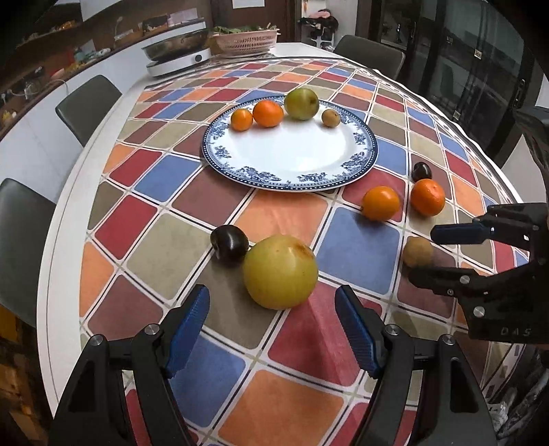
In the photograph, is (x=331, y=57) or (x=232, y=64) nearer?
(x=232, y=64)

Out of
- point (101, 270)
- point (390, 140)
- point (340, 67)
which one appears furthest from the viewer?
point (340, 67)

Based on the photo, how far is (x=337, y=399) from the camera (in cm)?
10.8

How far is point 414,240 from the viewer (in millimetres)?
147

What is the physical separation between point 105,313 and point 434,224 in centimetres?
34.0

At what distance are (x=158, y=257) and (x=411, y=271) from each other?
20.6 cm

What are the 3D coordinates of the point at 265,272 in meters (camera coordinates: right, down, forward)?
(-0.004, 0.022, 0.116)

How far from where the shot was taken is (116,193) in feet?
0.707

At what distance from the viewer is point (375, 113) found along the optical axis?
0.987 ft

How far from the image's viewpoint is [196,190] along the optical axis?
8.17 inches

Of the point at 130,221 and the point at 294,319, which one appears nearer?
the point at 294,319

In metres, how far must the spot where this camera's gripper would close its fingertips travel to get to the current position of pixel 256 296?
0.012

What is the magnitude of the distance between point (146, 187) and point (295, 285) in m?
0.210

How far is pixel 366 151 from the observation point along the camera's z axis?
0.218 metres

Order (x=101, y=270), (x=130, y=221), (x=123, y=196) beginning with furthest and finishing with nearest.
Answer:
(x=123, y=196) → (x=130, y=221) → (x=101, y=270)

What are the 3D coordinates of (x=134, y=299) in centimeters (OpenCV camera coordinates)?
(-11.9, 5.7, 14.8)

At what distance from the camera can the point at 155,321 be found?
139 millimetres

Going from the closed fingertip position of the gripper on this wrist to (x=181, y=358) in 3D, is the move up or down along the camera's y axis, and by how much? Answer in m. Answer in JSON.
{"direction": "down", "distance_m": 0.017}

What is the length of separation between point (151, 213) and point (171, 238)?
1.76 inches

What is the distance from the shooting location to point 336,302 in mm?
115

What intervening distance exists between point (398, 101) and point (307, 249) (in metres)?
0.475

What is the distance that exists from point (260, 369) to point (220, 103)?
39.6cm

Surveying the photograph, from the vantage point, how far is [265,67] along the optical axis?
18.03 inches

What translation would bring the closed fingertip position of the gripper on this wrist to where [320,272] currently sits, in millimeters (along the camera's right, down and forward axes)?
(38, -4, 28)

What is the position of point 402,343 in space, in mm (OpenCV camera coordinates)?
(51, 43, 63)

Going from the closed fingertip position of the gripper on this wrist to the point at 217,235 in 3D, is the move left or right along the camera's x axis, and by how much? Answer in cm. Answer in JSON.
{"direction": "left", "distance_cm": 4.0}

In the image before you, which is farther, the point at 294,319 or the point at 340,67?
the point at 340,67
